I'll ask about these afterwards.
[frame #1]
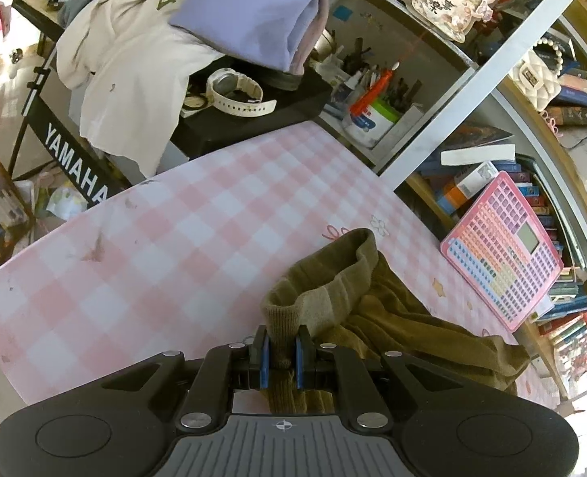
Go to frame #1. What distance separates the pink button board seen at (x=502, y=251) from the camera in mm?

506 mm

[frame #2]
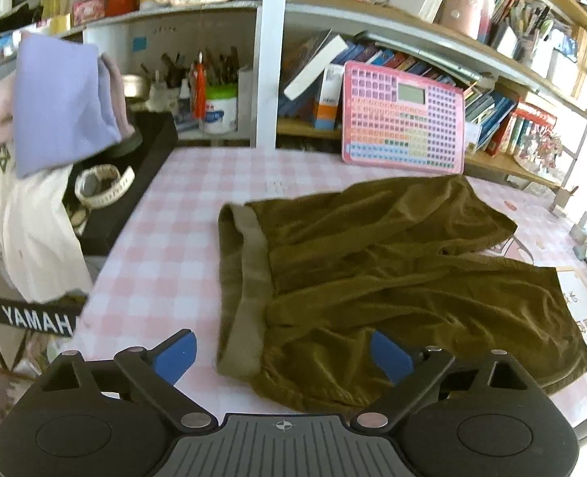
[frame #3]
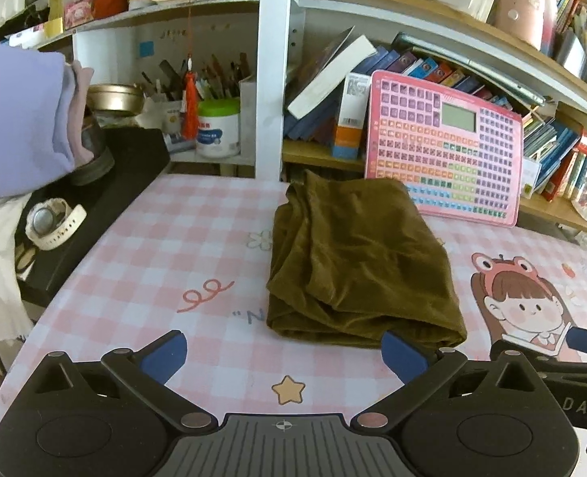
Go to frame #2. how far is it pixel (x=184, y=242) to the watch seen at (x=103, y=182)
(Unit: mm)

186 mm

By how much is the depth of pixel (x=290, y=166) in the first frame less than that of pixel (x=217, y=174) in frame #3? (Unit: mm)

131 mm

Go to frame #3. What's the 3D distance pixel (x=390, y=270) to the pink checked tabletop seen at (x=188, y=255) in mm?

216 mm

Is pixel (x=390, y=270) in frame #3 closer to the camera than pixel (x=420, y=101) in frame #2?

yes

